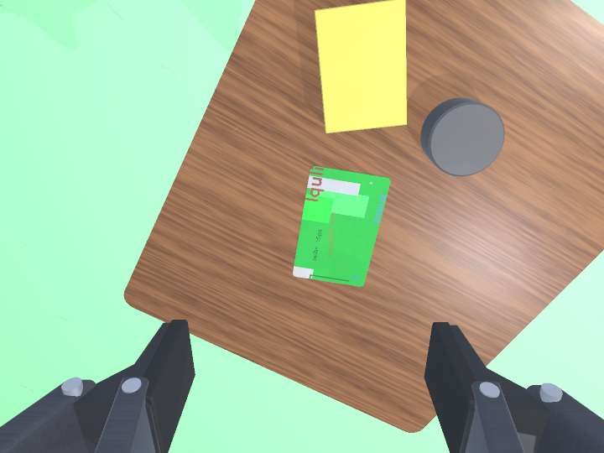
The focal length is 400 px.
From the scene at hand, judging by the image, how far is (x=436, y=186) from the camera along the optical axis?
0.884ft

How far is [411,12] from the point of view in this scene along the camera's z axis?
0.748ft

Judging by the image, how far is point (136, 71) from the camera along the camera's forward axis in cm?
24.7

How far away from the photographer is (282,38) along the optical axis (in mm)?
236

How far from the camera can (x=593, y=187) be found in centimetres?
26.5

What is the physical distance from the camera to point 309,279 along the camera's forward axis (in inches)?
11.93

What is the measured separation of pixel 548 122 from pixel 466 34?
0.247 ft

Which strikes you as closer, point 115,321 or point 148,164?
point 148,164

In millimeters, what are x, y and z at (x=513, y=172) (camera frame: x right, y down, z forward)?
(138, -35, 263)

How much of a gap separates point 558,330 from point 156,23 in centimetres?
35.5

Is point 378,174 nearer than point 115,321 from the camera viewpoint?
Yes

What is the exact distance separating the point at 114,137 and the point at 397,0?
0.622 feet

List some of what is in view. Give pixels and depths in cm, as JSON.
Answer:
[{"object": "block", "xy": [362, 65], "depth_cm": 21.9}, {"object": "cylinder", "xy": [462, 136], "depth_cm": 23.3}, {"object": "card", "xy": [339, 225], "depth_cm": 28.3}]

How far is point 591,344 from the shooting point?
31.7 centimetres

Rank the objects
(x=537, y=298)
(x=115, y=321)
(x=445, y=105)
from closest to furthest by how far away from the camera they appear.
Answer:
(x=445, y=105), (x=537, y=298), (x=115, y=321)

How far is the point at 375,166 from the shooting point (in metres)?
0.265

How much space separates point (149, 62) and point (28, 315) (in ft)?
0.756

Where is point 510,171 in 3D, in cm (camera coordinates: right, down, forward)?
(13.6, -3.6, 26.3)
